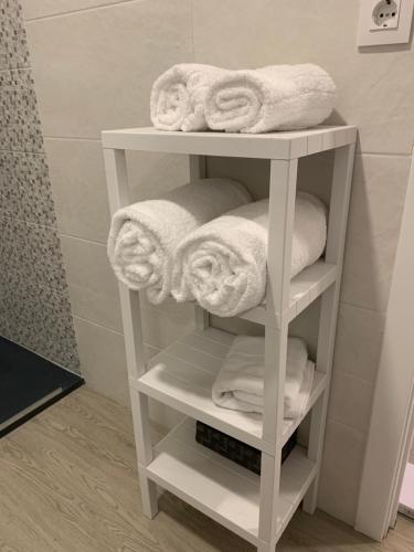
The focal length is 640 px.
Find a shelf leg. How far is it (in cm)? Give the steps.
Position in the image: (275, 338)
Opposite edges: (265, 550), (285, 162)
Apparent size = √((285 - 265)² + (550 - 162)²) = 389 px
Real size ≈ 75.6 cm
Depth = focal length × real size / apparent size = 640 × 75.6 / 389 = 124.4 cm
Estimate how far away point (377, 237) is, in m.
1.459
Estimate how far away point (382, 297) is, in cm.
150.2
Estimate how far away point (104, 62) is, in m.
1.738
